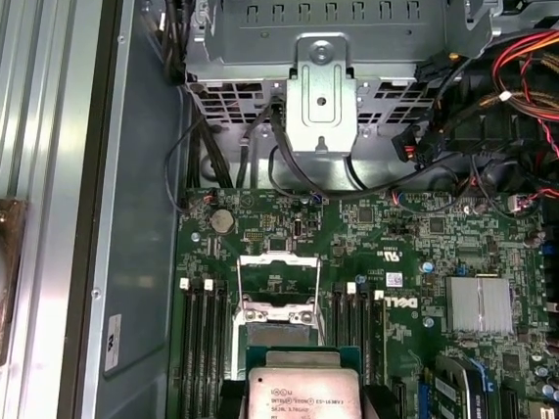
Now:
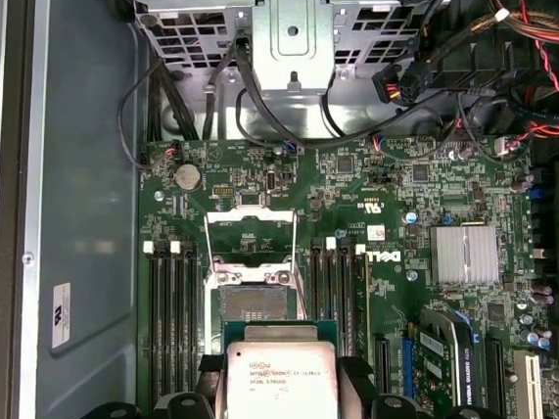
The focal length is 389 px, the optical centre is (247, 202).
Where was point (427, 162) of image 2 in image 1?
[443, 216]
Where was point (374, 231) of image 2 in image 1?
[392, 278]
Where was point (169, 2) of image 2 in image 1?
[215, 74]
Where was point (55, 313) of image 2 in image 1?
[108, 340]
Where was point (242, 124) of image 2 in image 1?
[273, 177]
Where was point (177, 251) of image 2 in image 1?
[210, 288]
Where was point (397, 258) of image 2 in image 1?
[414, 305]
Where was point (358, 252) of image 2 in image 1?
[377, 297]
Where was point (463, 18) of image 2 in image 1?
[473, 93]
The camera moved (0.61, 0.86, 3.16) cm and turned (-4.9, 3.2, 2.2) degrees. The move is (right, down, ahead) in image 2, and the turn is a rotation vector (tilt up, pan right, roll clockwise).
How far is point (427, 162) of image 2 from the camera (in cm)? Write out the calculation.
Match in image 1: (443, 216)
Lens distortion: small
Corrected for the turn = (443, 216) rotated by (4.9, -3.2, -2.2) degrees = (416, 176)
Disparity in y = 176 - 162 = 14 px
Pixels from centre = 176 - 202 = -26 px
Depth = (focal length × move down - pixels from centre × move ahead) / disparity = (389 × 0.86 - (-26) × 3.16) / 14 = (334.54 - (-82.16)) / 14 = 416.7 / 14 = 29.8 cm
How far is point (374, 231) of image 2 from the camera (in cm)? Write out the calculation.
Match in image 1: (392, 278)
Lens distortion: small
Corrected for the turn = (392, 278) rotated by (4.9, -3.2, -2.2) degrees = (368, 238)
Disparity in y = 238 - 231 = 7 px, too small to triangulate
Estimated depth ≈ 29.7 cm
